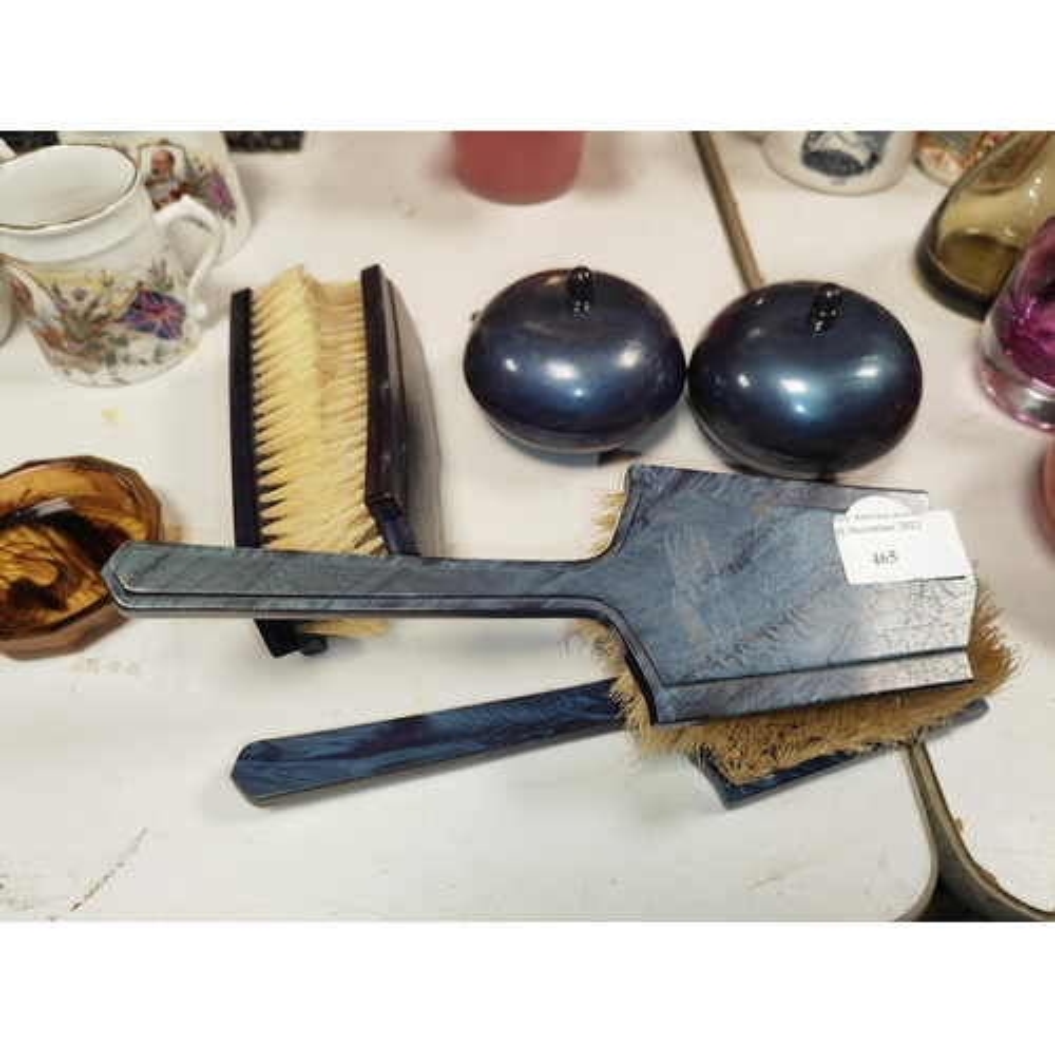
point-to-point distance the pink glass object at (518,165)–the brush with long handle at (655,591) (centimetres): 23.7
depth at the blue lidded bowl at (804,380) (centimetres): 40.6
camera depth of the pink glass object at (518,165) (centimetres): 52.0
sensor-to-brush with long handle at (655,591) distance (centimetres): 36.8
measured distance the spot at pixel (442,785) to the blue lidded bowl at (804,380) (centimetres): 18.1
